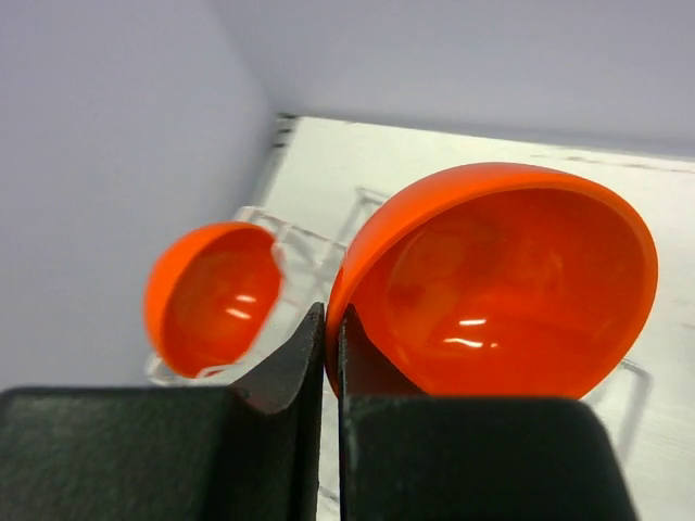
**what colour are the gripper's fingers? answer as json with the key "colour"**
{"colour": "black"}

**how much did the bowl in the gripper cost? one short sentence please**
i can't tell what it cost from a photo.

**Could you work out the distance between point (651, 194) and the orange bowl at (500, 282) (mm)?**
443 millimetres

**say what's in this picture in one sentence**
a black gripper is at the rim of an orange bowl, with another orange bowl resting on a pale rack behind it, on a white surface next to grey walls.

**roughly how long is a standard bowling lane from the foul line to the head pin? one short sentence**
it's about 18 metres, or 60 feet.

